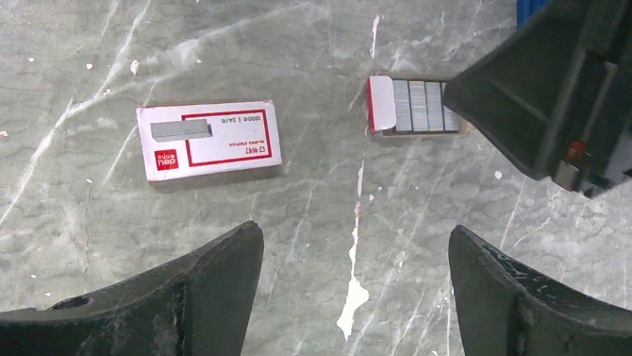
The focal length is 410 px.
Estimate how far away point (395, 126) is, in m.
0.27
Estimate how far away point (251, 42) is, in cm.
23.9
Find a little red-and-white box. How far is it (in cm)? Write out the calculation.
Location: (206, 139)
Edge pixels: (142, 145), (276, 127)
Span in the image = √((276 − 142)² + (145 − 127)²) = 135 px
True span ≈ 6.7 cm
Depth = focal length × true span ÷ span in the image = 410 × 6.7 ÷ 135 = 20.3 cm
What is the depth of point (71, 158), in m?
0.20
